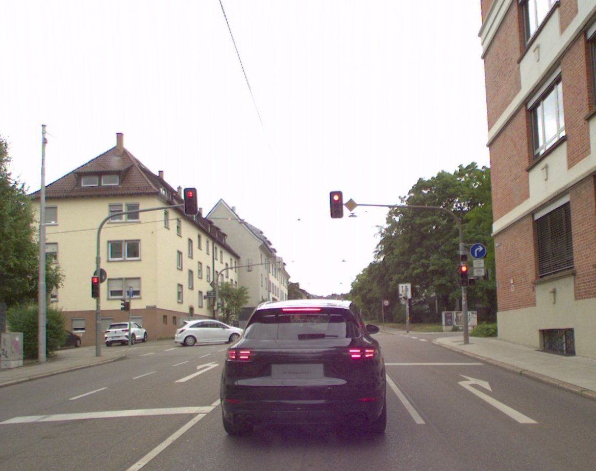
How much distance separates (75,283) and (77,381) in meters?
28.6

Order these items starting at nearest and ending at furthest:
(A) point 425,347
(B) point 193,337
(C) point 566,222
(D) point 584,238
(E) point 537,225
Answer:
(D) point 584,238
(C) point 566,222
(E) point 537,225
(A) point 425,347
(B) point 193,337

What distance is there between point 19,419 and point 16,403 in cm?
207

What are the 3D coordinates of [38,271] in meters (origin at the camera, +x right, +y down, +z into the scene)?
(-10.72, 1.60, 21.36)

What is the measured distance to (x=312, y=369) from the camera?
5235 millimetres

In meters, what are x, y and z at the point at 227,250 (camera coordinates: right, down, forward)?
(-8.73, 2.25, 63.53)

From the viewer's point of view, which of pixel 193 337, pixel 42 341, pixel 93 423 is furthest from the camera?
pixel 193 337

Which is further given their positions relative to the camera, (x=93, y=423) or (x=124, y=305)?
(x=124, y=305)

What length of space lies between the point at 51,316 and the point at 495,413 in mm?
16976

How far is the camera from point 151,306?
37.9m

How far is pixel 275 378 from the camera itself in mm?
5189

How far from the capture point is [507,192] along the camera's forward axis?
1818cm

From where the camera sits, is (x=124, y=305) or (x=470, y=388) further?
(x=124, y=305)

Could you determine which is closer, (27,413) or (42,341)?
(27,413)

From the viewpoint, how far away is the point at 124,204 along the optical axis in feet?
130

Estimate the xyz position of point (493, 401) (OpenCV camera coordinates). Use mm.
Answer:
(3172, 2659, 7534)

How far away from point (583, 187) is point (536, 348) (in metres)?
5.39

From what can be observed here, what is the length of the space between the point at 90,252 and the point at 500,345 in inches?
1267

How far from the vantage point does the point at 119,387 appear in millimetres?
10878

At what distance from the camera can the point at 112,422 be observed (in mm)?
6932

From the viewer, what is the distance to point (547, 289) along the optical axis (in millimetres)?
14441

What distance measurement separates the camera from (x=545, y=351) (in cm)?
1397

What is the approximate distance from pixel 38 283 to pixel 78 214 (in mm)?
19557
